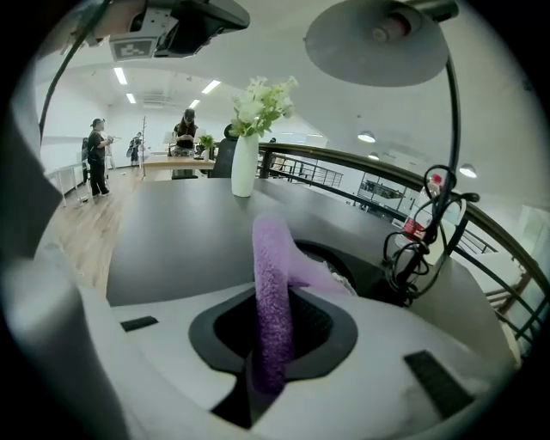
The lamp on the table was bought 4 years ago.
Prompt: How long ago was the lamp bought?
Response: 4 years ago

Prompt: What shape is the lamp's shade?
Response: Rounded, like a dome

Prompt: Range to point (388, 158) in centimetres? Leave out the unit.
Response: 444.7

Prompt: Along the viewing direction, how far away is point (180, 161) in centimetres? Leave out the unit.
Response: 107.0

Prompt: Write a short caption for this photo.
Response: Wrist camera view of a tabletop in a bright open room

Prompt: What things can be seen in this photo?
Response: A dark table with a vase of flowers, a lamp, a tangled black cable and a fuzzy purple item, with a railing and people in the background.

